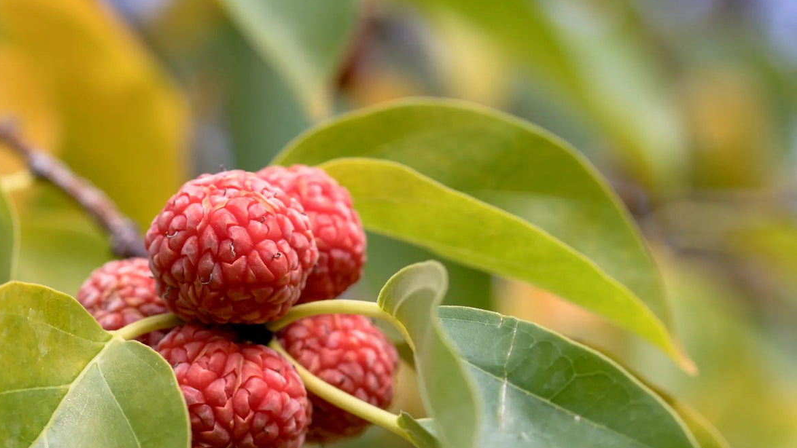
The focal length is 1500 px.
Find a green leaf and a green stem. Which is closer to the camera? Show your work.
Green leaf: pixel (501, 184), depth ≈ 25.1 cm
Green stem: pixel (344, 398), depth ≈ 21.0 cm
Comparison: 21.0 < 25.1
Closer: green stem
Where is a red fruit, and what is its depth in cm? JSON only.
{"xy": [232, 250], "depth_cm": 20.7}
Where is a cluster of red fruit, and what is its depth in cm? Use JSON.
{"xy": [232, 302], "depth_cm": 20.9}
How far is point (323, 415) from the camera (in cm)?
22.3
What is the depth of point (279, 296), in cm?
21.0
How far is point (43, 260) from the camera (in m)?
0.285
